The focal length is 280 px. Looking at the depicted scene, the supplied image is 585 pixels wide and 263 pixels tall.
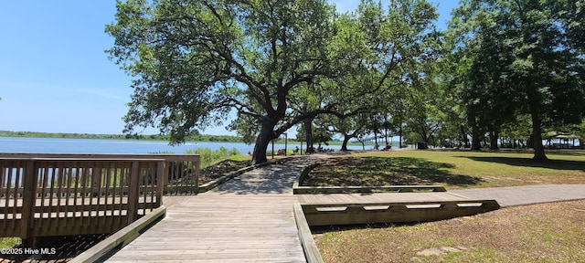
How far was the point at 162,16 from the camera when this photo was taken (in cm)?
1154

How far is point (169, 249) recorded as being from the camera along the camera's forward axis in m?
3.65

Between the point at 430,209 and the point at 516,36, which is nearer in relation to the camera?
the point at 430,209

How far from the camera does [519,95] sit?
15.9 m

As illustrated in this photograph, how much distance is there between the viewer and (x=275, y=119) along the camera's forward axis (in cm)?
1531

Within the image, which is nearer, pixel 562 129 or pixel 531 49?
pixel 531 49

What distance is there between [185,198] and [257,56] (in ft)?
34.4

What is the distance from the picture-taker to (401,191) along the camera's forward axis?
8.22 metres

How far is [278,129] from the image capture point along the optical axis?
642 inches

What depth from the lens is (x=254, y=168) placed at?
1305cm

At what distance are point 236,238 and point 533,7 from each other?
22.0 meters

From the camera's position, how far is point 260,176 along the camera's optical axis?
10.6m

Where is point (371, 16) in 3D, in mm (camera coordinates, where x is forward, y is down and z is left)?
(13906, -5644, -3890)

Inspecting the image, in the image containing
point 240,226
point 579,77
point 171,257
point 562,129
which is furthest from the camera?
point 562,129

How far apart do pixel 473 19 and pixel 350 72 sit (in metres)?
12.1

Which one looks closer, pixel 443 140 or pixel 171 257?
pixel 171 257

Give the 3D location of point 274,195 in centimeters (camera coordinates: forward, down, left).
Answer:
(710, 162, 45)

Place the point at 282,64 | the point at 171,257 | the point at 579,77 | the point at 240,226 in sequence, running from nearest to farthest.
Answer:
the point at 171,257, the point at 240,226, the point at 282,64, the point at 579,77

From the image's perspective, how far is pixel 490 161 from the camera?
17.2 metres

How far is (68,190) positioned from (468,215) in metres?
8.38

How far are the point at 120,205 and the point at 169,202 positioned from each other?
3.65ft

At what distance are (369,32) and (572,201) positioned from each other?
9.66 m

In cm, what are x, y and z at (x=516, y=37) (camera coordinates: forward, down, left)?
(1645, -545, -1306)
